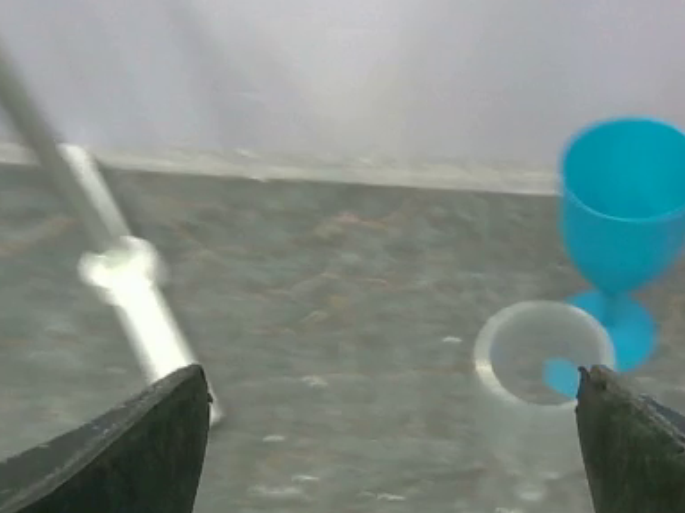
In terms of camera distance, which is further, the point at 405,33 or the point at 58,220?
the point at 58,220

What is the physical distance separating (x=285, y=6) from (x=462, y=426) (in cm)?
33.7

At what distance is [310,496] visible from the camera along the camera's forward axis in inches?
18.30

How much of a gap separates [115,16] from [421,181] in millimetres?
285

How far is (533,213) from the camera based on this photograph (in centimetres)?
59.4

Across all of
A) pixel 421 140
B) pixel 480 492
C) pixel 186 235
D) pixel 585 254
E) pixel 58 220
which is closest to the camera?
pixel 585 254

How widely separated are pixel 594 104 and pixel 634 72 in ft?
0.128

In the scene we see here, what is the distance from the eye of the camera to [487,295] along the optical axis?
546mm

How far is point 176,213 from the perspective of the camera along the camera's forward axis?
67.2 centimetres

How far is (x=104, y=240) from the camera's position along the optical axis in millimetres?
577

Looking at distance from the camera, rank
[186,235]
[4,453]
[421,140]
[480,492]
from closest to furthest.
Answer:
[480,492], [4,453], [421,140], [186,235]

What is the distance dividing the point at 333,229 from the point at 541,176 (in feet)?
0.616

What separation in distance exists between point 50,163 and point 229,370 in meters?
0.196

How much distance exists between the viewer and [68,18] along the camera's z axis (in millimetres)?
607

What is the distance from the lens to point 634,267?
39.7cm

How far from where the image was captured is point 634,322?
0.498 m

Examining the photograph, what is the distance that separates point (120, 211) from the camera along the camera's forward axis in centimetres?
68.6

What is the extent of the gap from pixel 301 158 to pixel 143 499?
1.833 feet

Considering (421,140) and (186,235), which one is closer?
(421,140)

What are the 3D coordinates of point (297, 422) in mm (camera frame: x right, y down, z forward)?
(-32, 121, 504)

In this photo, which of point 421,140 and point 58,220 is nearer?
point 421,140

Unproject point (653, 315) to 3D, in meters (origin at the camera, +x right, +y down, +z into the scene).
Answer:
(0.235, 0.044, 0.507)

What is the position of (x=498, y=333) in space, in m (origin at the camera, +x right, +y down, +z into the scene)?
(0.072, 0.036, 0.318)
